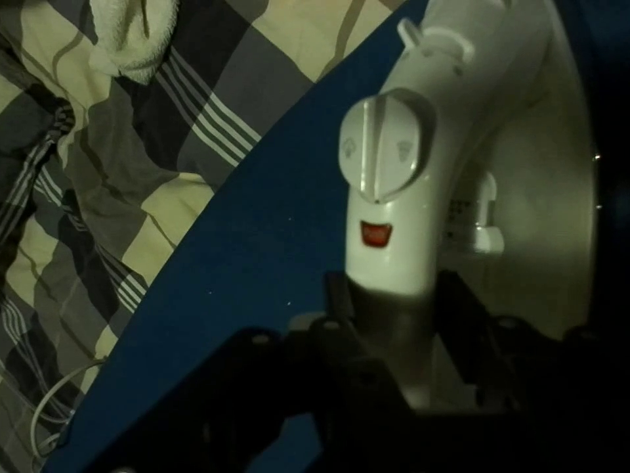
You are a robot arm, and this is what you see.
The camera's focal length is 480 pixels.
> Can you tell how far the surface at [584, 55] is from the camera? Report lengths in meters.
0.215 m.
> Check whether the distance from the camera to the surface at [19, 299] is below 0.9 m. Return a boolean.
True
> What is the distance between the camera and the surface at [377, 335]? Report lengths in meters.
0.152 m.
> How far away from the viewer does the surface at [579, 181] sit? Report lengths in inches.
7.5 in.
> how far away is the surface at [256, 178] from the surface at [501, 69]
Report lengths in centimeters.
20.5 cm.
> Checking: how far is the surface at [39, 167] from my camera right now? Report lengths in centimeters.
57.4 cm.
